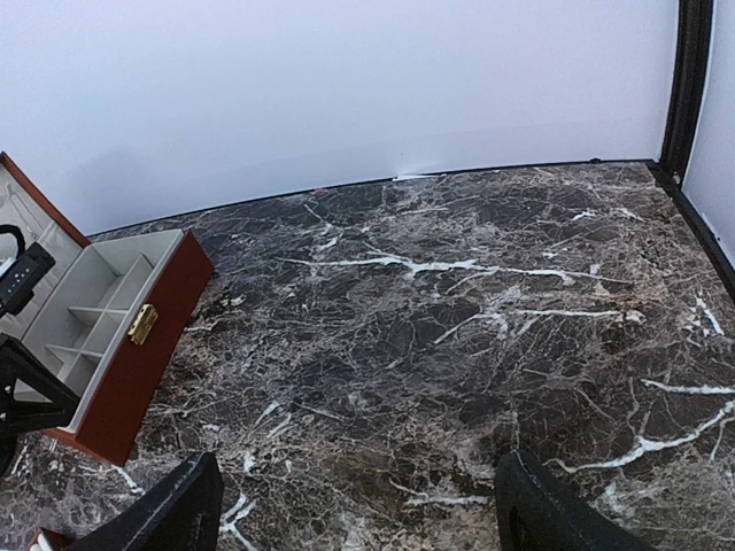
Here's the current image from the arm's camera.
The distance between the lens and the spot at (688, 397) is 19.2 centimetres.
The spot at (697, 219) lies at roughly 31.2 centimetres from the camera.
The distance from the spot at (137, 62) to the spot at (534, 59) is 46.7 centimetres.
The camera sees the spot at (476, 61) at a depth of 36.2 centimetres.
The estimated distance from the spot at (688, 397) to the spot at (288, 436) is 28.1 centimetres.
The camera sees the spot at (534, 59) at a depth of 34.7 centimetres.
